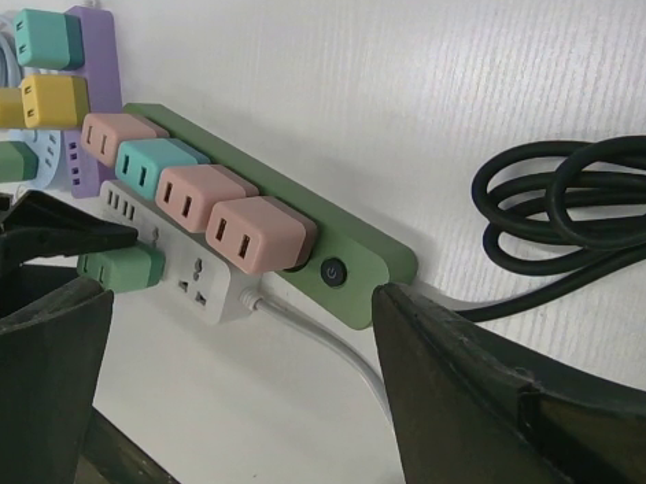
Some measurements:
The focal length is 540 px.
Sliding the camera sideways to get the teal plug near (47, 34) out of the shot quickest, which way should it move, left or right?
right
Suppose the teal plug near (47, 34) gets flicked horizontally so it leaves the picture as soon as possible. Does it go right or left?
left
